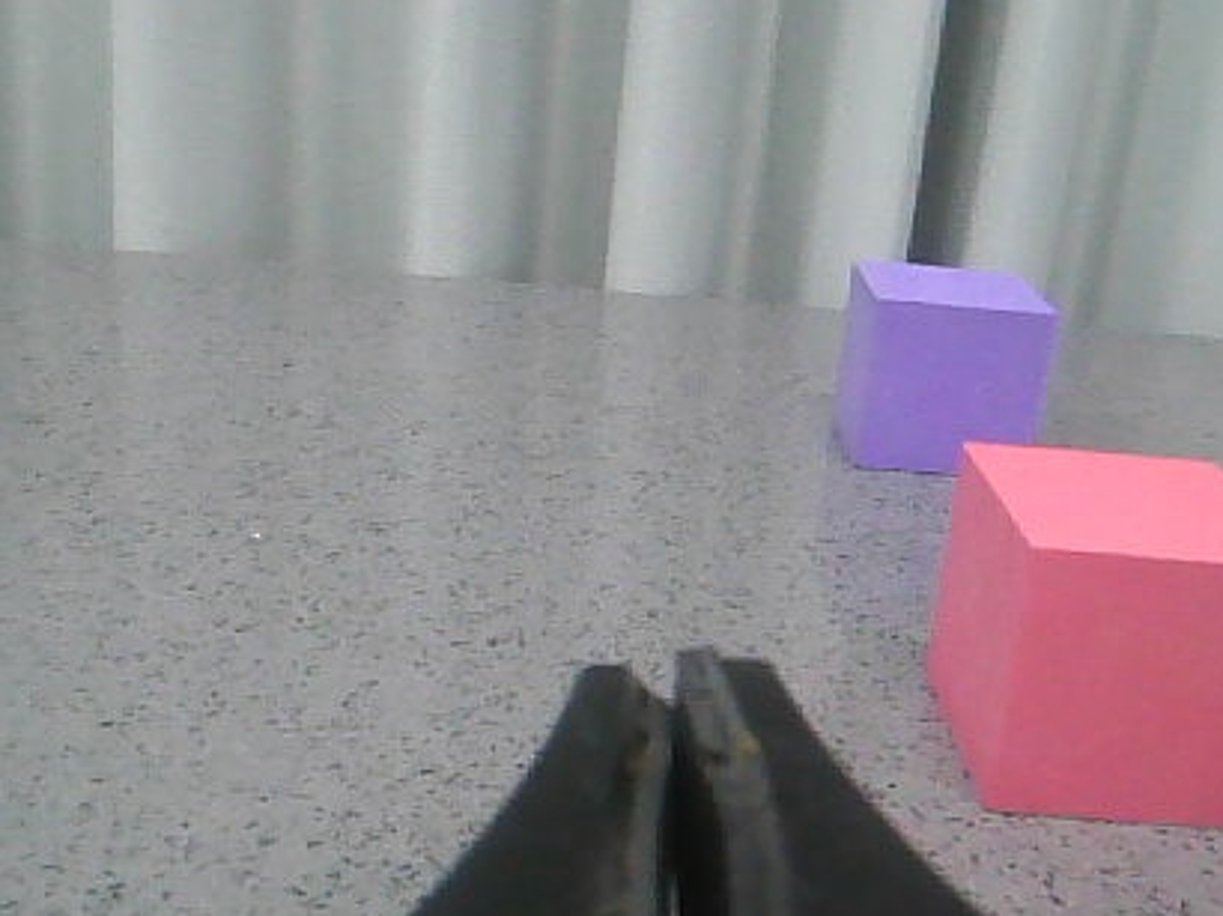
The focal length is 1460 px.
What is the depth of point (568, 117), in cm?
72.2
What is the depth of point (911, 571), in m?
0.419
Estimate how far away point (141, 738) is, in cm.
30.3
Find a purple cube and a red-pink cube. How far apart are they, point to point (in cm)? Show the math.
Purple cube: at (947, 344), depth ≈ 48.3 cm
Red-pink cube: at (1126, 604), depth ≈ 28.9 cm
Gap in the image plane ≈ 6.2 cm
Depth gap = 48.3 − 28.9 = 19.4 cm
Distance = √(gap in the image plane² + depth gap²) = √(6.2² + 19.4²) = 20.4 cm
